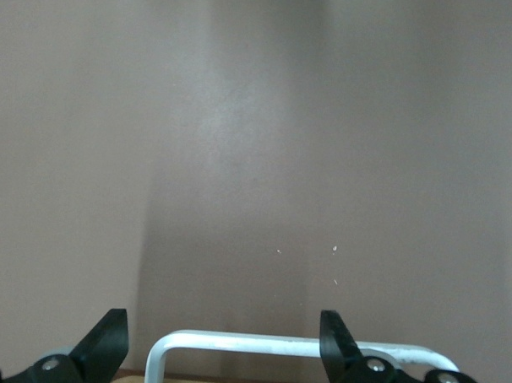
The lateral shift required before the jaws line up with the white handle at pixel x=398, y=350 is 0.093 m to the right.
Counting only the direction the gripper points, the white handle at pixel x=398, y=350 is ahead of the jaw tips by 0.009 m.
